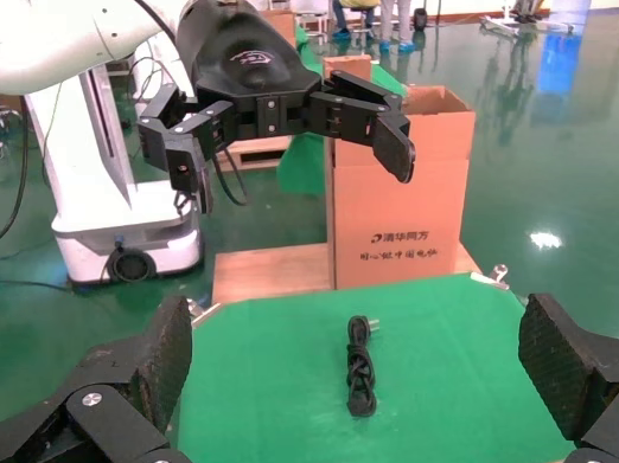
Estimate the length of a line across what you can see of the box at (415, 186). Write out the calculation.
True size ≈ 37.6 cm
Edge pixels: (328, 188), (466, 186)
Apparent size = √((466 - 328)² + (188 - 186)²) = 138 px
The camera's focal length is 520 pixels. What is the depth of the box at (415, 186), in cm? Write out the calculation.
Distance from the camera = focal length × true size / apparent size = 520 × 37.6 / 138 = 141.7 cm
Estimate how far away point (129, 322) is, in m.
1.851
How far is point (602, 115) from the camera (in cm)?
319.7
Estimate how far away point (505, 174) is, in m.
2.547
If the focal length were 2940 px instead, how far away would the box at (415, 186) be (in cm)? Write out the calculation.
Distance from the camera = focal length × true size / apparent size = 2940 × 37.6 / 138 = 801.0 cm
